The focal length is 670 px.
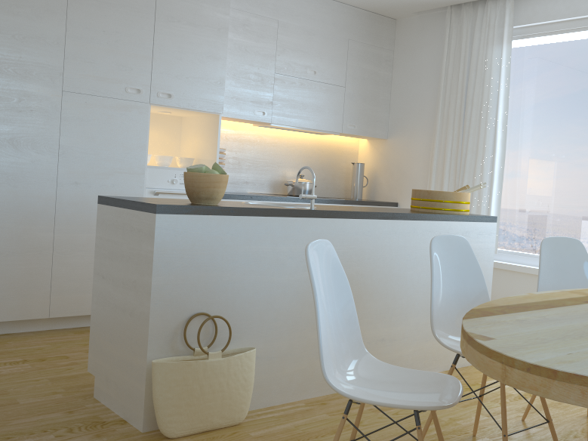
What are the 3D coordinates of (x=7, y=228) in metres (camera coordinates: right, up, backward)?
(-1.75, -0.05, -4.13)

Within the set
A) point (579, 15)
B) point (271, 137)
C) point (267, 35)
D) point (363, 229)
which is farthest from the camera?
point (271, 137)

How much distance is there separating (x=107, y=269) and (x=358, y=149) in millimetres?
4026

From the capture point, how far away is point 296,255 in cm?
324

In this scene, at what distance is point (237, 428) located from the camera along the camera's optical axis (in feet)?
9.58

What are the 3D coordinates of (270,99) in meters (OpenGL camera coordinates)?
(-0.19, 1.00, -5.52)

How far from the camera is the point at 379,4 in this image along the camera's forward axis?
5.89 metres

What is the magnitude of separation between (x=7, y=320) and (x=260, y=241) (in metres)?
2.01

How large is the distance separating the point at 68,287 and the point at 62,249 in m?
0.25

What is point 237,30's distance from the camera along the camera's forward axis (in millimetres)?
5256

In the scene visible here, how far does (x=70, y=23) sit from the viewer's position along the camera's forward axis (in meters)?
4.25

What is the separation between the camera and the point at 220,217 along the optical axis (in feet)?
9.69

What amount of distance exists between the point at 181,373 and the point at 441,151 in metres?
3.75

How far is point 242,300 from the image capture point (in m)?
3.07

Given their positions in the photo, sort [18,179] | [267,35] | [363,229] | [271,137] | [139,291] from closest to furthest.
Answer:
[139,291], [363,229], [18,179], [267,35], [271,137]

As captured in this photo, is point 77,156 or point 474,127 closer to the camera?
point 77,156

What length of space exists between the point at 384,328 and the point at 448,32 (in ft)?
10.5

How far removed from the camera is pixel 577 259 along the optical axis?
3335 mm

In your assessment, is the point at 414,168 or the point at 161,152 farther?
the point at 414,168

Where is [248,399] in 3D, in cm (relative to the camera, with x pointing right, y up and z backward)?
(-20, -79, -298)

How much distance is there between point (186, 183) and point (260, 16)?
279 centimetres

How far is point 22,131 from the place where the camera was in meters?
4.13

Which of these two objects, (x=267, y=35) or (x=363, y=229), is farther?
(x=267, y=35)
